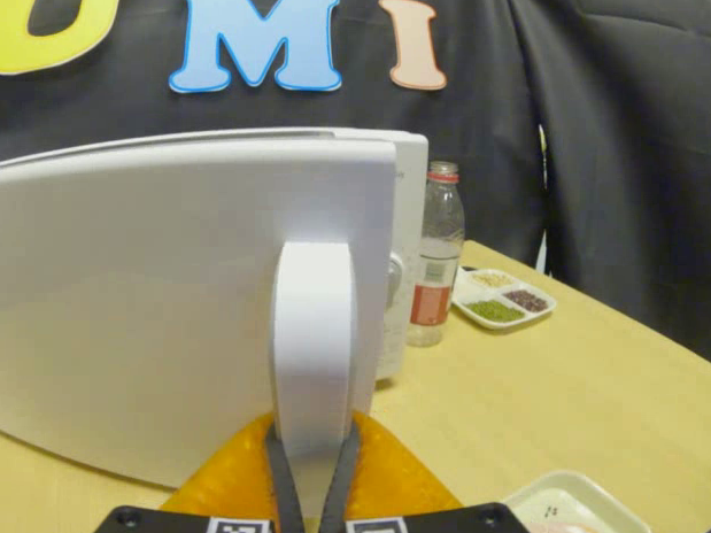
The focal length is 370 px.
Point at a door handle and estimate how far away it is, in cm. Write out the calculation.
Location: (314, 348)
Opposite edges: (273, 378), (350, 378)
Span in the image = 350 - 273 = 77 px
Actual span ≈ 2.0 cm
Depth = focal length × actual span / span in the image = 370 × 2.0 / 77 = 9.6 cm
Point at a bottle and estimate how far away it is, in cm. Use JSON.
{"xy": [435, 256], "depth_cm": 35.8}
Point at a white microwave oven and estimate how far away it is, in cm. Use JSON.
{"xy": [126, 303], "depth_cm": 11.4}
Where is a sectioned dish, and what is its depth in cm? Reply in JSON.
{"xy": [503, 298], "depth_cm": 48.3}
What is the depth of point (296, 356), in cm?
8.9
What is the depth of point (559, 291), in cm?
52.1
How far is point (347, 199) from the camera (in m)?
0.104
